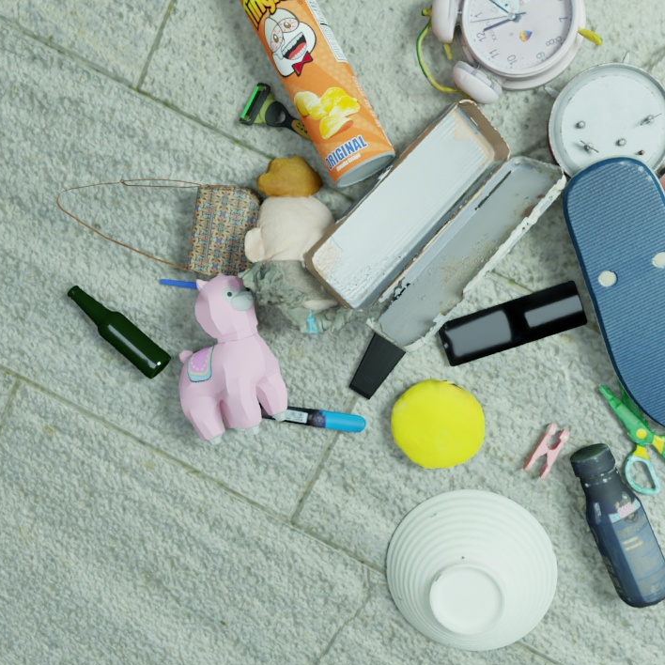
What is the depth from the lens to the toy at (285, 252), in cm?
81.9
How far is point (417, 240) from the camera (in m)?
0.714
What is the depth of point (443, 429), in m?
0.835
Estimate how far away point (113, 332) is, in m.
0.873
